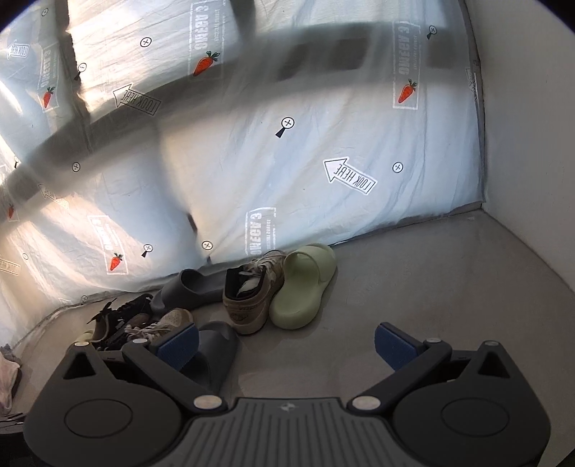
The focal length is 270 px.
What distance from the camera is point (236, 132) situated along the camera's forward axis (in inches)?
21.91

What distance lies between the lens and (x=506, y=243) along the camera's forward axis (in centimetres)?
56.3

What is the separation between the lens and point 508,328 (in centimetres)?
37.9

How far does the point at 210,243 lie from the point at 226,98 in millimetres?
387

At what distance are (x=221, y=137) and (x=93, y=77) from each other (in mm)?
412

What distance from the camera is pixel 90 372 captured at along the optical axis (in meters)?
0.069

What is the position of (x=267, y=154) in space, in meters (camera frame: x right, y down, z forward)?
(-0.046, -0.247, 0.596)

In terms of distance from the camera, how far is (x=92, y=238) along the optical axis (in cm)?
67.0

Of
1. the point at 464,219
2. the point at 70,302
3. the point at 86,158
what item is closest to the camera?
the point at 86,158

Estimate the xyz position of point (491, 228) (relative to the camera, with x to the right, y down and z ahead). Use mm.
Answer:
(611, -94, 629)

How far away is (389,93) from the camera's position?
1.642 feet

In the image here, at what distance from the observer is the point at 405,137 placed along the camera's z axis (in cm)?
56.8

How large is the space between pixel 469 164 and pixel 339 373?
69.3 cm

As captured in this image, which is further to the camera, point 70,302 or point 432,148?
point 70,302

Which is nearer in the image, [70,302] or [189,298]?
[189,298]

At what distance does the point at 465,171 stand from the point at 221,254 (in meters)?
0.766

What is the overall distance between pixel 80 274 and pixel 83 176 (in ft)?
1.220

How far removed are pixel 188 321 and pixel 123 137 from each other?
0.482 meters

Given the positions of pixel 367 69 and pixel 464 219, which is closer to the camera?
pixel 367 69

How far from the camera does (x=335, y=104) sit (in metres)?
0.534

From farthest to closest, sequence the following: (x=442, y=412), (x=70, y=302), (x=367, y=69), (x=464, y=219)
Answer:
1. (x=70, y=302)
2. (x=464, y=219)
3. (x=367, y=69)
4. (x=442, y=412)

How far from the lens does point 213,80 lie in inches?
18.97

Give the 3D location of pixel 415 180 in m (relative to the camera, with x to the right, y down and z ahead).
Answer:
(0.350, -0.218, 0.654)
